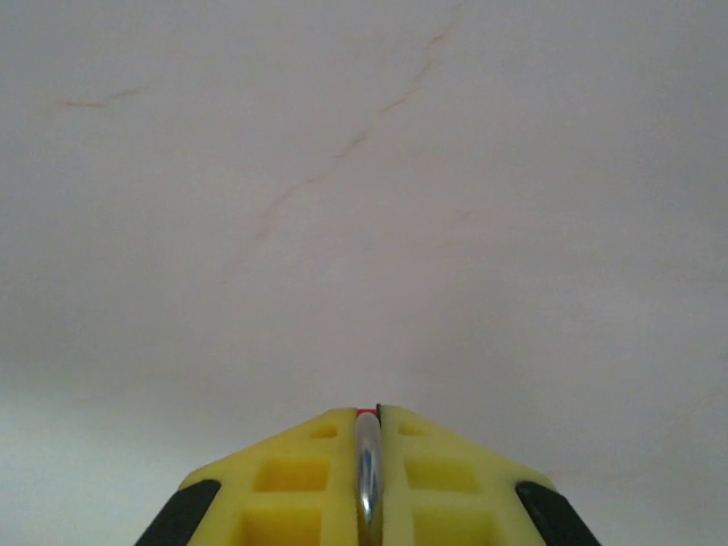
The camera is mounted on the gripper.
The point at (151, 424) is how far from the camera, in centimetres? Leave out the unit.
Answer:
22.4
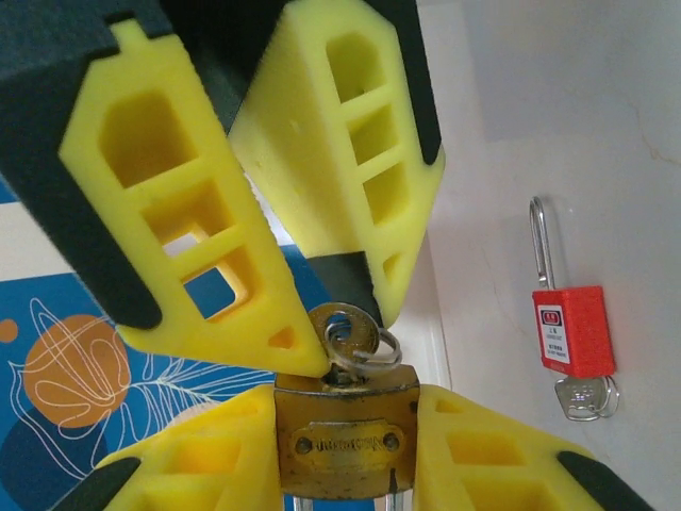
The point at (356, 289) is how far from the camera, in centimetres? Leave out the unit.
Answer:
8.6
